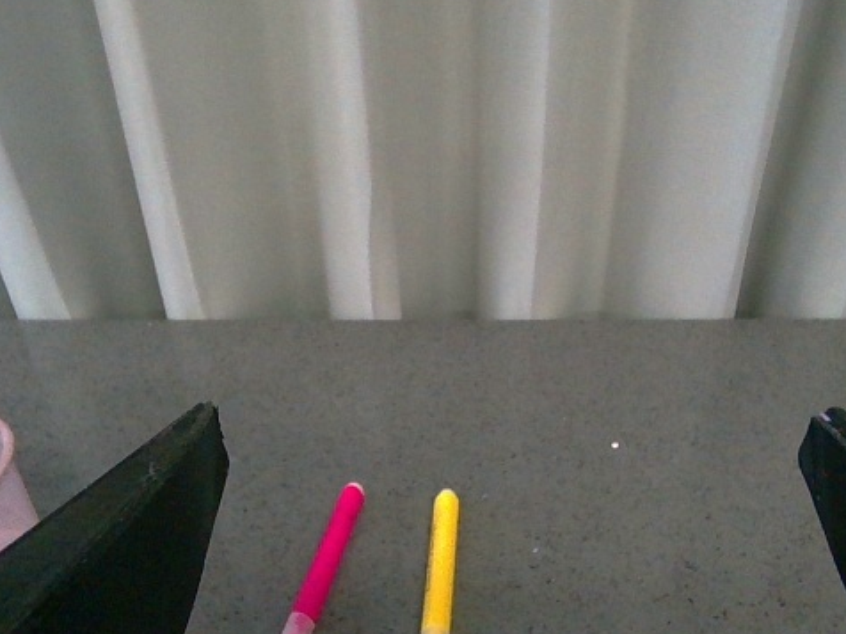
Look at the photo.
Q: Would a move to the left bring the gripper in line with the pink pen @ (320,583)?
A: Yes
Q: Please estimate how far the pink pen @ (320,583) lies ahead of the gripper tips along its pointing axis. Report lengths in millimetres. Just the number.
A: 178
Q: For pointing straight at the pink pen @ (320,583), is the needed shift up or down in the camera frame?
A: down
